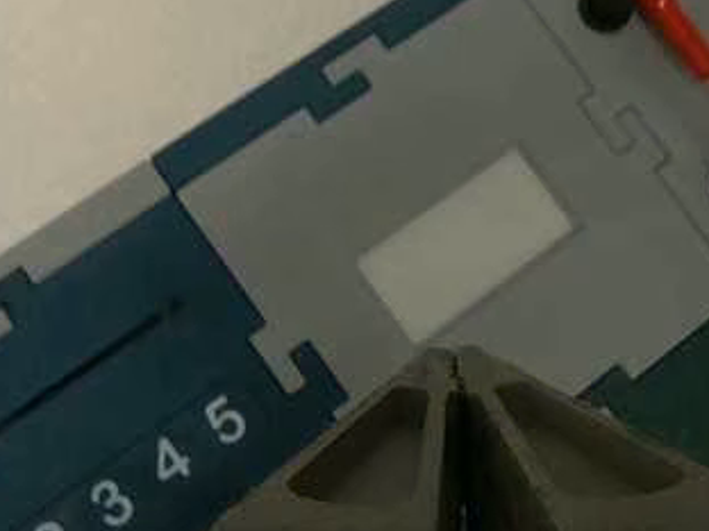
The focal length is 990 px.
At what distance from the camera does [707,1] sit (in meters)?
0.246

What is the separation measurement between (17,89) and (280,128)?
4.80 inches

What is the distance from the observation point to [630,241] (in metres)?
0.236

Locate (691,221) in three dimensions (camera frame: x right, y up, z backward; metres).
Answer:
(0.083, 0.011, -0.238)

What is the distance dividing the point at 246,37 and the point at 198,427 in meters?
0.149

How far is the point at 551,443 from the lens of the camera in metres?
0.103

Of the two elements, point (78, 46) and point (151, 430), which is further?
point (78, 46)

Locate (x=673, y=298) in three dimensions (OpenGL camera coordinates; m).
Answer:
(0.077, -0.008, -0.236)

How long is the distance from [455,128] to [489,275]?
0.037m

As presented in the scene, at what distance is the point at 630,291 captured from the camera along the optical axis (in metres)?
0.235

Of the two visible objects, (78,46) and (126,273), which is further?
(78,46)

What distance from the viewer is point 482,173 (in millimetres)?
235

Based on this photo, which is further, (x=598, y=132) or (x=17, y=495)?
(x=598, y=132)

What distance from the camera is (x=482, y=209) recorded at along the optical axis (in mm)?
234

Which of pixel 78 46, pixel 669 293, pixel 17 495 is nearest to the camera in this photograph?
pixel 17 495

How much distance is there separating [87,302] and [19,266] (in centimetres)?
1.7

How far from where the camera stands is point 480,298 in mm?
231

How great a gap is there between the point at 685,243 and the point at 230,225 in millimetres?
109

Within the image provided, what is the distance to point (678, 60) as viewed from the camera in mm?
243

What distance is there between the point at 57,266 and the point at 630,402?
135 mm

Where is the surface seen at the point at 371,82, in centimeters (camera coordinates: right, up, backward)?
(0.4, 4.4, -23.5)

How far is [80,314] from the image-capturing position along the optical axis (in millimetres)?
221

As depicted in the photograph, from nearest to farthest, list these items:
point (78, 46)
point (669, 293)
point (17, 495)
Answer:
point (17, 495)
point (669, 293)
point (78, 46)
